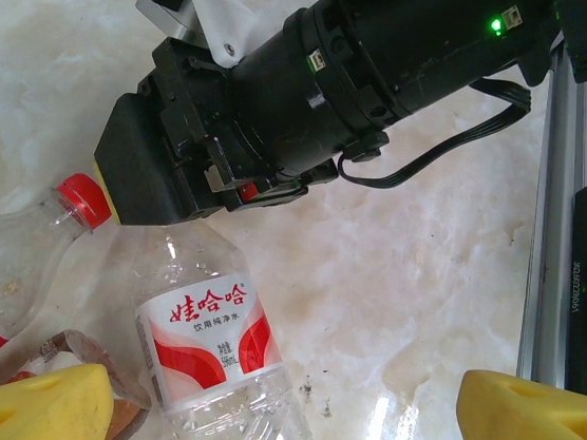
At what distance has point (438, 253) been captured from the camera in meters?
0.303

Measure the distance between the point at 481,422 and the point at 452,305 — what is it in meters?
0.215

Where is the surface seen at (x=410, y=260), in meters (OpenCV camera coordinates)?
(0.082, 0.028, 0.295)

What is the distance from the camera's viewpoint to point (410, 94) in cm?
15.1

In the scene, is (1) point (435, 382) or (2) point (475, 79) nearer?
(2) point (475, 79)

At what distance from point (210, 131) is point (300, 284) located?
0.140 m

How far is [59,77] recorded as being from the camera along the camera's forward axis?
11.79 inches

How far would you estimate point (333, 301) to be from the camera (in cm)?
26.8

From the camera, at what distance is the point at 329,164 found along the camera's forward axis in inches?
9.04

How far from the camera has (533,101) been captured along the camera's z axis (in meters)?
0.405

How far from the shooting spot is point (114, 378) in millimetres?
177

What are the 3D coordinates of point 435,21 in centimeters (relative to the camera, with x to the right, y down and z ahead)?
(4.5, -6.3, 13.5)

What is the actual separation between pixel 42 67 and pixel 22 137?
0.209ft

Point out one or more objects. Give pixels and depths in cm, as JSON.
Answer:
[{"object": "red-and-white label", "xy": [208, 340], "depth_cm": 18.0}, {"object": "aluminium rail", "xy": [547, 212], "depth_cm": 34.6}]

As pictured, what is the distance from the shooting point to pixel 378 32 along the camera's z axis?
14.1 cm

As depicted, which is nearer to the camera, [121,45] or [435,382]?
[435,382]

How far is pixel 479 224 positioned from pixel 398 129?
100mm

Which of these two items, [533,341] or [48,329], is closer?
[48,329]
